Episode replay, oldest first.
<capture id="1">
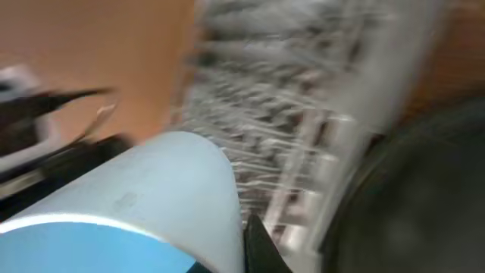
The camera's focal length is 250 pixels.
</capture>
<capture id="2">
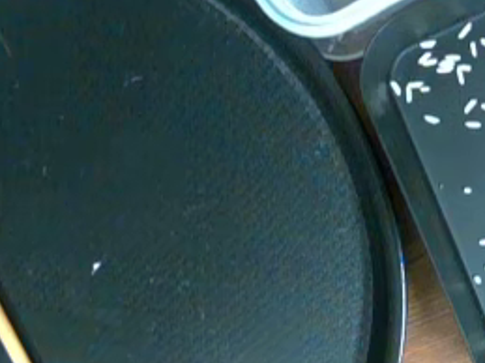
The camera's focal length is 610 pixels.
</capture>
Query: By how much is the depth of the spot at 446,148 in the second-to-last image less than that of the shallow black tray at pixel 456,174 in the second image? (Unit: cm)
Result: 6.4 centimeters.
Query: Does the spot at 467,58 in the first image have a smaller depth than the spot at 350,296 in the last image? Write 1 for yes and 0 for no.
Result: 1
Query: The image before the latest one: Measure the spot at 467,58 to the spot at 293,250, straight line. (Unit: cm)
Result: 24.8 centimeters.
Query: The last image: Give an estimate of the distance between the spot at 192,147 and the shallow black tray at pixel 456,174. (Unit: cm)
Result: 12.5 centimeters.
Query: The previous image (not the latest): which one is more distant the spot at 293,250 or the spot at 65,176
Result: The spot at 293,250.
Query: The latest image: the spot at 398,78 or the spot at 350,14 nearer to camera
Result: The spot at 350,14.
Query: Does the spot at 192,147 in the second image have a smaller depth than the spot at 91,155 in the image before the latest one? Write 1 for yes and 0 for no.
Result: 0
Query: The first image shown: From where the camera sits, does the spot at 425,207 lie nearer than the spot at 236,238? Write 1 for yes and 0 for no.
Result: 0
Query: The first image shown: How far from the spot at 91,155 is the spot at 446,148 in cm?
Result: 30.4 centimeters.
